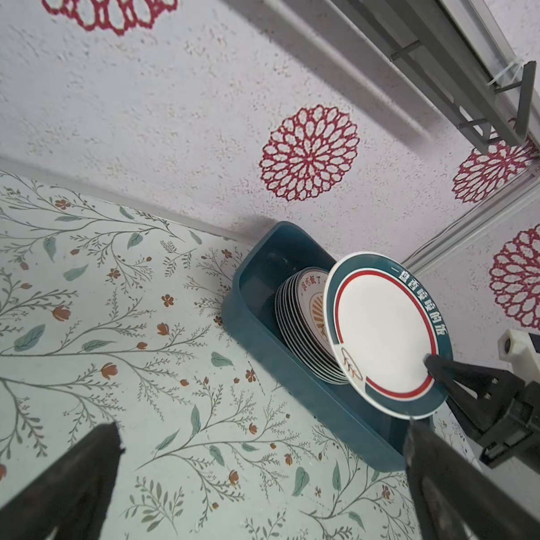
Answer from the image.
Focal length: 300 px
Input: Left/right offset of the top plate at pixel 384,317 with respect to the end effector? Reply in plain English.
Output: 156 millimetres right.
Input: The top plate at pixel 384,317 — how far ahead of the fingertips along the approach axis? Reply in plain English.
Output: About 244 millimetres along the axis.
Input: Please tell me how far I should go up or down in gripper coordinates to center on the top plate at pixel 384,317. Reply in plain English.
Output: You'd move 131 millimetres down.
